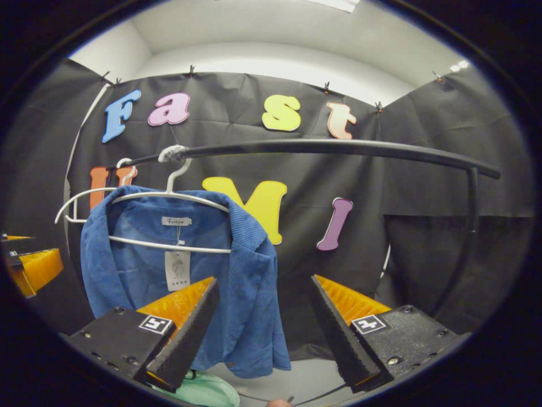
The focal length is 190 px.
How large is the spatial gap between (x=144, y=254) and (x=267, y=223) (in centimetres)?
53.4

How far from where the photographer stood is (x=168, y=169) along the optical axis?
2.248 ft

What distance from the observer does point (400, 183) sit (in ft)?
2.445

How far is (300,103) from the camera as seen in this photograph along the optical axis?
82.1cm

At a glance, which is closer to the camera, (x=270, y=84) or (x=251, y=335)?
(x=251, y=335)

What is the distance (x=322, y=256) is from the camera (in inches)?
31.15

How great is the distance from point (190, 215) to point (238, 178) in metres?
0.475

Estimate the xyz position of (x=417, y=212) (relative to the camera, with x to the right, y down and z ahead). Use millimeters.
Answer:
(656, 41, 614)

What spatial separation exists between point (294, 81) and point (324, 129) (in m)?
0.416

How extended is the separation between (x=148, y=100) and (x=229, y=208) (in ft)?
3.123

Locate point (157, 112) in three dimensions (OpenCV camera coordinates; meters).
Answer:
(-0.560, -0.527, 0.669)

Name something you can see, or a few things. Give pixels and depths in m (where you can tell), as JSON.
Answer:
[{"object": "black post", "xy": [471, 226]}, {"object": "rail", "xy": [341, 148], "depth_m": 0.163}]

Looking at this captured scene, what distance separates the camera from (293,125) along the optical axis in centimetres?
80.0

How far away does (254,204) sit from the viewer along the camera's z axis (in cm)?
73.8

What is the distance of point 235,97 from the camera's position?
763mm

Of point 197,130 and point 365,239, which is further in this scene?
point 365,239

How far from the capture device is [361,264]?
2.712 feet

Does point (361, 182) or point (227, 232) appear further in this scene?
point (361, 182)
